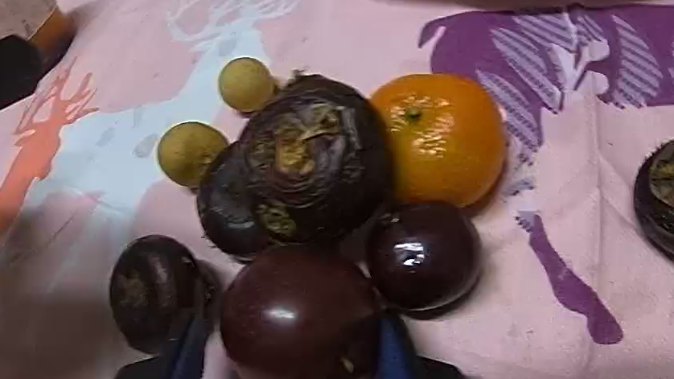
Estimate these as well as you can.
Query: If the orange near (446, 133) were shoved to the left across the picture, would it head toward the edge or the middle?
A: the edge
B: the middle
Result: B: the middle
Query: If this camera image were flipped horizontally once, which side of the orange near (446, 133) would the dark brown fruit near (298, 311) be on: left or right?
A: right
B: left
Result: A: right
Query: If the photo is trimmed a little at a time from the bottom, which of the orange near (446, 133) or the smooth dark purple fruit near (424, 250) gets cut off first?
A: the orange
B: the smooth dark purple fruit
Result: B: the smooth dark purple fruit
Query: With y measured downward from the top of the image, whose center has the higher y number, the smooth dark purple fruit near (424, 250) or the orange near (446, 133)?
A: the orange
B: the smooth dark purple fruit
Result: B: the smooth dark purple fruit
